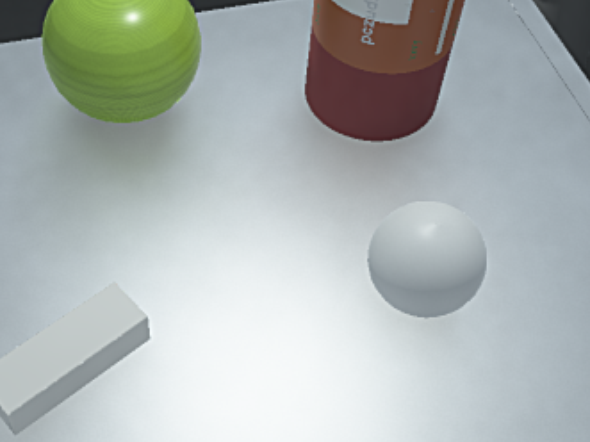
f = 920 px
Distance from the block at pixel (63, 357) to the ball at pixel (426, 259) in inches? 5.1 inches
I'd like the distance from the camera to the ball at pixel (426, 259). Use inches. 12.7 inches
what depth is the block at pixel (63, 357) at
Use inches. 12.4 inches
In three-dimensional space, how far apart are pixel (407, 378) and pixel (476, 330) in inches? 1.4 inches
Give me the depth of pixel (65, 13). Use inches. 14.4 inches
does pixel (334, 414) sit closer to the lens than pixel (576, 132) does yep
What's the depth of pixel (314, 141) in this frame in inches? 16.0 inches
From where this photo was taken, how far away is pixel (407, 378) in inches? 13.3 inches
